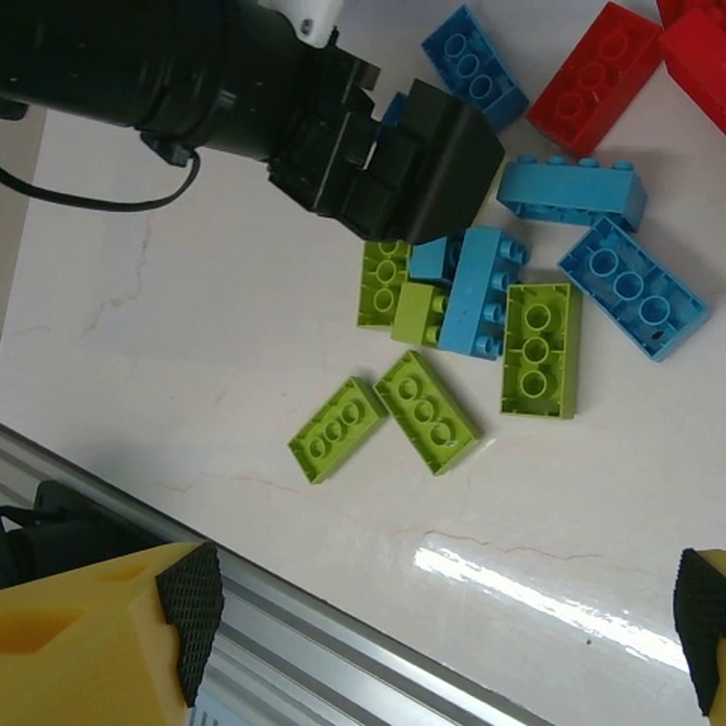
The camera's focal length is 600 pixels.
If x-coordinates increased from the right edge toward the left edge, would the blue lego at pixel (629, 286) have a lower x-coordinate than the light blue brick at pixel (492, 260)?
Yes

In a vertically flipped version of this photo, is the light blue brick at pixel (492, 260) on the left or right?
Right

